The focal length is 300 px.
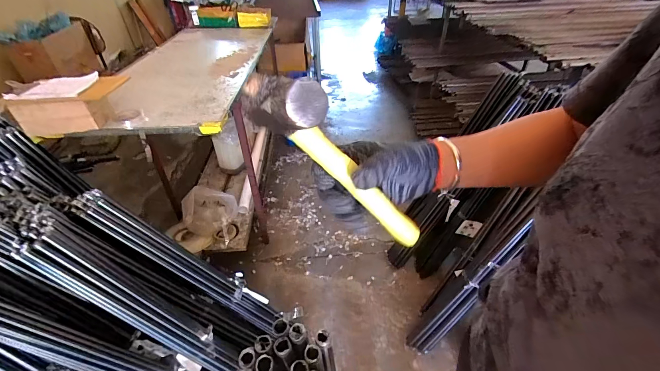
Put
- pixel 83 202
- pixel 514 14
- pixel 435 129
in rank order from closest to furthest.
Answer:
1. pixel 83 202
2. pixel 514 14
3. pixel 435 129

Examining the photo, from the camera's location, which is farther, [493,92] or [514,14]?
[514,14]

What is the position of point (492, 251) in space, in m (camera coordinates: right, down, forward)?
(0.547, 0.222, 1.025)

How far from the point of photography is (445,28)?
233.5 centimetres

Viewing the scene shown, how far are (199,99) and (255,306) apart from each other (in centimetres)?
75.1

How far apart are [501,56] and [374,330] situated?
79.85 inches

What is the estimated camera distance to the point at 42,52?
1907 mm

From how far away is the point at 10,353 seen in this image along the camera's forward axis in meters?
0.641

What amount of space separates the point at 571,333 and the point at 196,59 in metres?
1.597

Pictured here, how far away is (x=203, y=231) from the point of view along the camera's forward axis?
49.48 inches

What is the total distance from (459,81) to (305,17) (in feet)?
4.405

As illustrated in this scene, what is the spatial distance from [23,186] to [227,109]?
59.0 centimetres

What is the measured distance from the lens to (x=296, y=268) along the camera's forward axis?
4.956 feet

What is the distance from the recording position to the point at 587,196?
21.3 centimetres

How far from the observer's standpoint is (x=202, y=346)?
2.796 ft

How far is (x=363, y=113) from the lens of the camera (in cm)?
285.5

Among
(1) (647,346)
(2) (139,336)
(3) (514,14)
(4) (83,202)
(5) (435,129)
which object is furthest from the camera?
(5) (435,129)

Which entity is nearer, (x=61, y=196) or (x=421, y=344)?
(x=61, y=196)

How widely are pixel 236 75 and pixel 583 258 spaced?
52.07 inches

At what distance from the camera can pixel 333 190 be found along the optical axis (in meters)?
0.315

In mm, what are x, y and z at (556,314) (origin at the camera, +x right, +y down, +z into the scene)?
(167, 95, 224)

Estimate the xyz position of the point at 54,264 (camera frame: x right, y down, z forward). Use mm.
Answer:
(-576, 165, 638)
